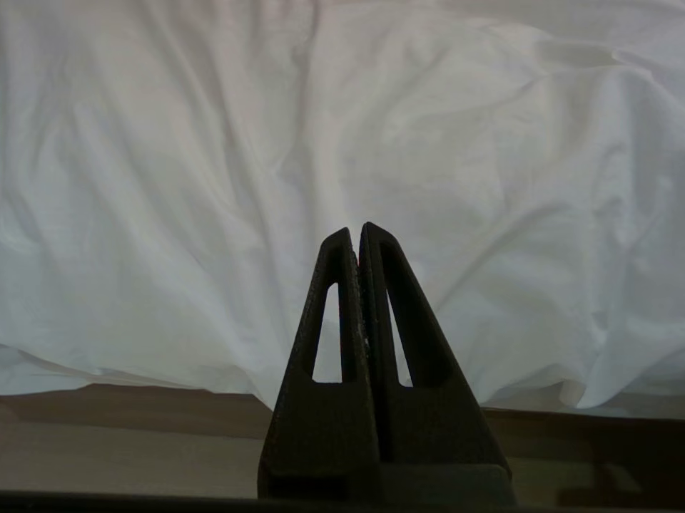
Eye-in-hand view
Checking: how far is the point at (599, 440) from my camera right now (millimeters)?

~800 millimeters

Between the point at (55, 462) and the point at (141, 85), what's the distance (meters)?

~0.717 meters

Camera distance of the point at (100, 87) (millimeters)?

~421 millimeters

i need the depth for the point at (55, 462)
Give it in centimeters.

~79.1 centimeters

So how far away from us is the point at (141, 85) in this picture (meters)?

~0.434 meters

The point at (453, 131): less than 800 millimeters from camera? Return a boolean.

true

